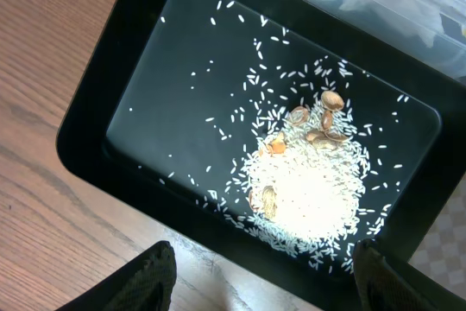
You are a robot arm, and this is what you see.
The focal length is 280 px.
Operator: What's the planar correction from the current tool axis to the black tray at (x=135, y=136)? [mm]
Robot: The gripper should go 110 mm to the left and 20 mm down.
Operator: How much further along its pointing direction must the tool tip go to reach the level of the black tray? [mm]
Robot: 156 mm forward.
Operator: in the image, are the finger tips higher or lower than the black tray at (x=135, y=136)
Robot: In the image, the finger tips appear lower than the black tray at (x=135, y=136).
